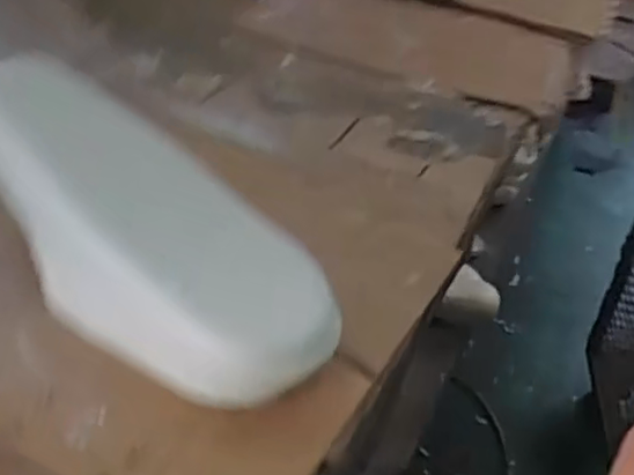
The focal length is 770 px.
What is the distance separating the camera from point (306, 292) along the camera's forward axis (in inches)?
31.78

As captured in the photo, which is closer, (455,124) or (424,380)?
(455,124)

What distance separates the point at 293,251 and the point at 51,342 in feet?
0.89

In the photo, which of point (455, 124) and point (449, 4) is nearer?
point (455, 124)

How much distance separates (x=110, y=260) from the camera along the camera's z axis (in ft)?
2.55

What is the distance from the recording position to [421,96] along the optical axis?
4.505ft

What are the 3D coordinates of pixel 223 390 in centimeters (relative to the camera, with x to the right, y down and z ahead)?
(-9.5, 15.6, 79.3)

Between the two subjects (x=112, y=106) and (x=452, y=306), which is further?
(x=452, y=306)

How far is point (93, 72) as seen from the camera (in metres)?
1.28

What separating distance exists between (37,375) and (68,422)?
6.1cm

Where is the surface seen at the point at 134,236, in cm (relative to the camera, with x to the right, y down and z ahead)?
(-18.3, -0.1, 78.0)

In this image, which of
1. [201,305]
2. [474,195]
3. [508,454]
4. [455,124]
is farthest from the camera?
[508,454]

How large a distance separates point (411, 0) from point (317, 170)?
2.647ft

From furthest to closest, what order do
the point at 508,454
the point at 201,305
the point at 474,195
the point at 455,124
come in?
the point at 508,454, the point at 455,124, the point at 474,195, the point at 201,305

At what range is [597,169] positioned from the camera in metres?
2.42

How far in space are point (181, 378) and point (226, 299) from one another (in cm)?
9.4

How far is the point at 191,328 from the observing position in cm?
78.1

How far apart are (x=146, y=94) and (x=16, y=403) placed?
2.118ft

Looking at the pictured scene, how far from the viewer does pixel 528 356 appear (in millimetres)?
1881

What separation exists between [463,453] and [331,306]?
3.216ft

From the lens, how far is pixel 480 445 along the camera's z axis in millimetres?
1675

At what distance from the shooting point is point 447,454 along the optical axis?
5.401ft

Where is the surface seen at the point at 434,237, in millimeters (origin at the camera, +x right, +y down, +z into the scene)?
(159, 0, 1038)
